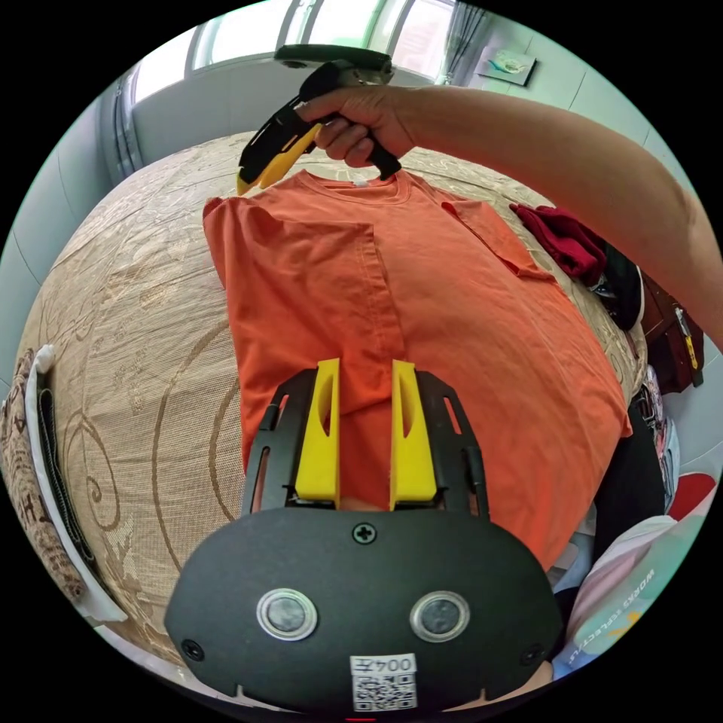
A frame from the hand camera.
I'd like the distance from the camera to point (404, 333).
It's about 21.7 cm away.
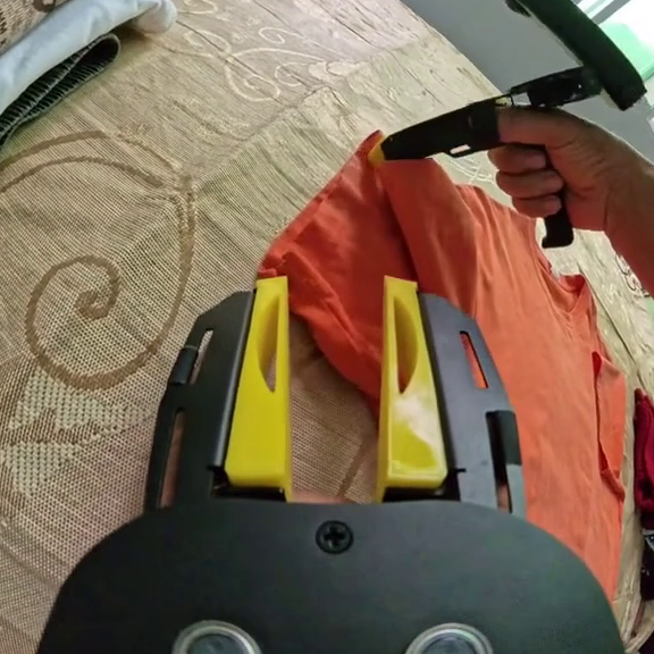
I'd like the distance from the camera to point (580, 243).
It's about 79.6 cm away.
